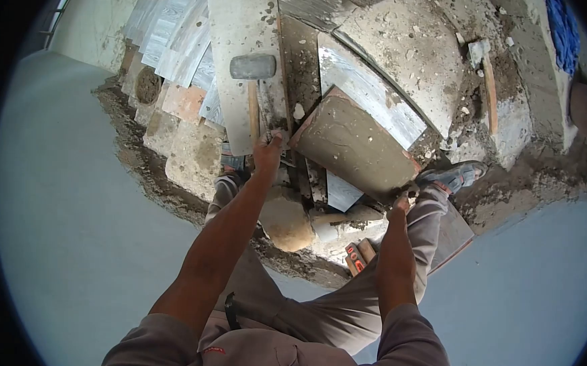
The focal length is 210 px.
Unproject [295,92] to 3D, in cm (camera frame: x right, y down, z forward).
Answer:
(0.2, -22.2, 47.4)

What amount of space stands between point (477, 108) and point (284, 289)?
1.057 meters

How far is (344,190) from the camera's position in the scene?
64.2cm

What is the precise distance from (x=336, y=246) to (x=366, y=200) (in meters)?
0.569

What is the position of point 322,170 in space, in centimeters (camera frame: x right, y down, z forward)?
(8.6, -3.6, 61.6)

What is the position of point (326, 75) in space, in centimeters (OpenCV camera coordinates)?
(7.3, -25.4, 43.6)

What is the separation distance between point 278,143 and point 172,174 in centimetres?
85.2

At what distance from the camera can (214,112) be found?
25.73 inches

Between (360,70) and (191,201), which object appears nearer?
(360,70)

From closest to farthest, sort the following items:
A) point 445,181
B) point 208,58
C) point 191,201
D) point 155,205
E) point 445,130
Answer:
point 445,130 < point 445,181 < point 208,58 < point 155,205 < point 191,201

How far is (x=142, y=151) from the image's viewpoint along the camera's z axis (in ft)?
3.514

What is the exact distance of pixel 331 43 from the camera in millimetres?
387

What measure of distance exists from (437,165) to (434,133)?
0.166m

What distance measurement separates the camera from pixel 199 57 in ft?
1.992

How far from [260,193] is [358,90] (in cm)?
33.7

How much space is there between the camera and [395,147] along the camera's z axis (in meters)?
0.535

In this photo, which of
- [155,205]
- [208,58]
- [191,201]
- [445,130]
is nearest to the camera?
[445,130]

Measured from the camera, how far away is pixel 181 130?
912 mm

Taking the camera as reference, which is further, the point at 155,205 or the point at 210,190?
the point at 210,190

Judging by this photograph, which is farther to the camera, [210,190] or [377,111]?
[210,190]

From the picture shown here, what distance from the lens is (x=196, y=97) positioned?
728mm

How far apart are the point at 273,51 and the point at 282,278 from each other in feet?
3.081

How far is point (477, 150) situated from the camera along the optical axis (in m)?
0.681
